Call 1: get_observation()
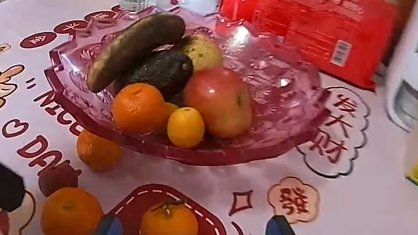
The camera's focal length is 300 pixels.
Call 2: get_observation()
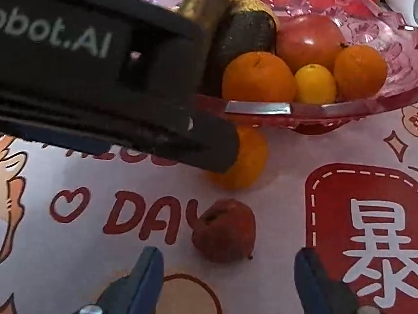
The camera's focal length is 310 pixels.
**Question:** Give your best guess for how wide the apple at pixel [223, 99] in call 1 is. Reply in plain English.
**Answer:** Around 70 mm, I'd say.

